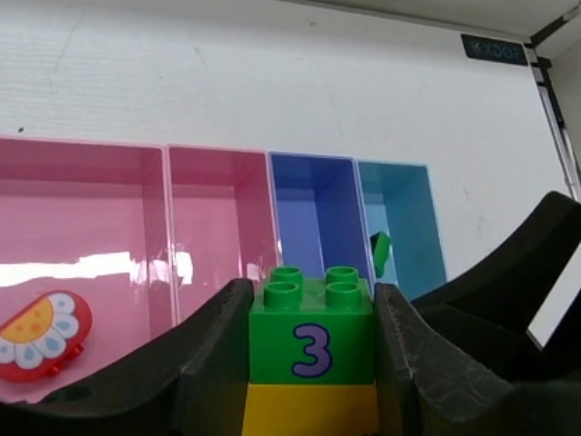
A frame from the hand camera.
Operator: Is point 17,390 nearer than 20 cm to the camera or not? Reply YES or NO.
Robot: NO
